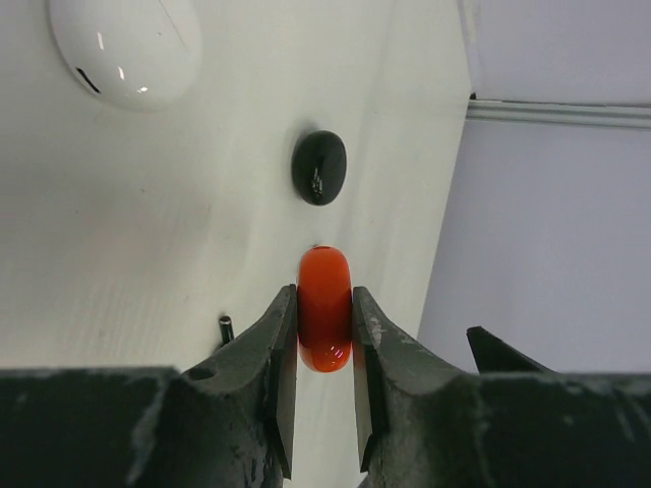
Operator: How far is the surface at (611, 416) located from the surface at (595, 369)? I need it in cm. Leave out the unit.
Robot: 81.6
Operator: Give the depth of the surface at (611, 416) relative to the camera. I need it in cm. Leave out the unit.
Robot: 3.2
Operator: What's the z-distance of the surface at (355, 179) from the camera? I need it in cm. Leave out the unit.
Robot: 34.5
Operator: The surface at (501, 33) farther than the surface at (156, 134) by? I need it in cm. Leave out the unit.
Robot: 43.7
Operator: When you look at this picture and think about how far things are from the camera, which would you say is nearer, the surface at (595, 369) or the surface at (407, 16)?
Robot: surface at (407, 16)
